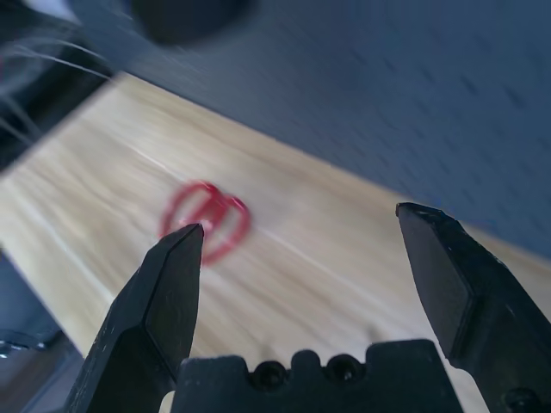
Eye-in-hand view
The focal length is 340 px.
Input: Depth ordering question: the surface at [69, 281] in front of the surface at [516, 139] relative to the camera?
Output: No
Input: What distance separates the surface at [139, 68] from the camera? Reply in plain English.
Output: I'd estimate 0.505 m.
Input: how far away is the surface at [139, 68] from the surface at [390, 313]
Reply in plain English.
Output: approx 0.477 m
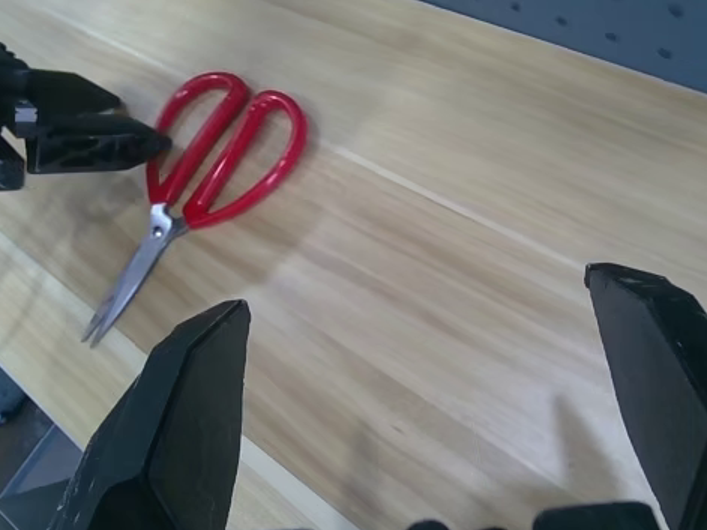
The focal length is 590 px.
Input: Depth ordering question: the surface at [574, 237] in front of the surface at [159, 78] relative to the camera?
Output: Yes
Input: What distance separates the surface at [242, 78] from the camera? Reply in plain English.
Output: I'd estimate 0.352 m.
Input: how far away is the surface at [547, 207] from the surface at [574, 237]
Reply in plain English.
Output: approx 0.019 m
